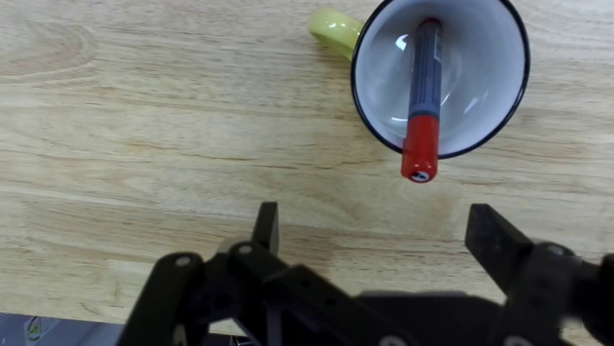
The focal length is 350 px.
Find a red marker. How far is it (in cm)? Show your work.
Pixel: (420, 143)
Edges: (410, 99), (440, 101)
Size in the image = √((440 − 410)² + (101 − 99)²) = 30 px
True size ≈ 1.7 cm
Depth = focal length × true size / size in the image = 350 × 1.7 / 30 = 19.8 cm
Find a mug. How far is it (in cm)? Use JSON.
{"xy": [485, 54], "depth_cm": 21.4}
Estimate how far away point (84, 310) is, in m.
0.348
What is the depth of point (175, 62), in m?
0.282
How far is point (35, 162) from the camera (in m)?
0.310
